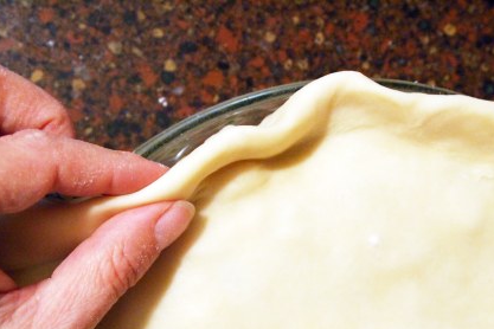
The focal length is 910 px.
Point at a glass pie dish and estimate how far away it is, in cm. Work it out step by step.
Position in the image: (237, 116)
Opposite edges: (135, 149), (453, 92)
Size in pixels = √((453 - 135)² + (149 - 92)²) = 323 px
Physical size ≈ 12.5 cm
Distance = focal length · physical size / size in pixels = 910 · 12.5 / 323 = 35.2 cm
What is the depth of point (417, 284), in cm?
30.4
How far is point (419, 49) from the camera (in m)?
0.43
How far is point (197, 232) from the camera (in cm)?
29.7
